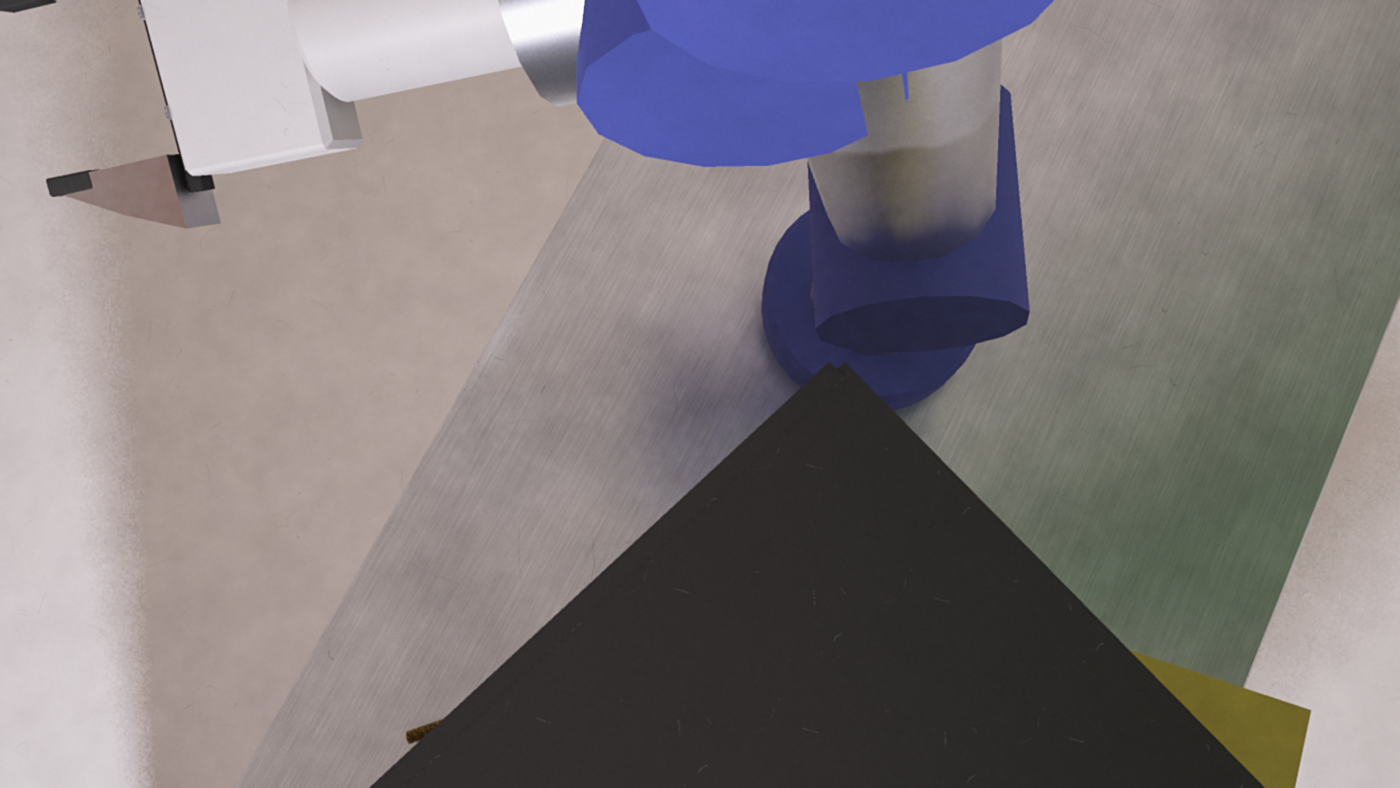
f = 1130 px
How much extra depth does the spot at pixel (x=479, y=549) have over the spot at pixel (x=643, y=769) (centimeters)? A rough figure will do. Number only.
38
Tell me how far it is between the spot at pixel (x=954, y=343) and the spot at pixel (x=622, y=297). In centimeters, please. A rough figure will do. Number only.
23
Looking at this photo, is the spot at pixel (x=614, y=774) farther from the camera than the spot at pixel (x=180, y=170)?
no
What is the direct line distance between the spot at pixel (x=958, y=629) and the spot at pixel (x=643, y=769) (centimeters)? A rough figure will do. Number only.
10
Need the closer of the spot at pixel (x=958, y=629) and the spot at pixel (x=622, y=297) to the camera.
spot at pixel (x=958, y=629)
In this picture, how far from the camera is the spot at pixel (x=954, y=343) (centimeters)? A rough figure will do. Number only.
58
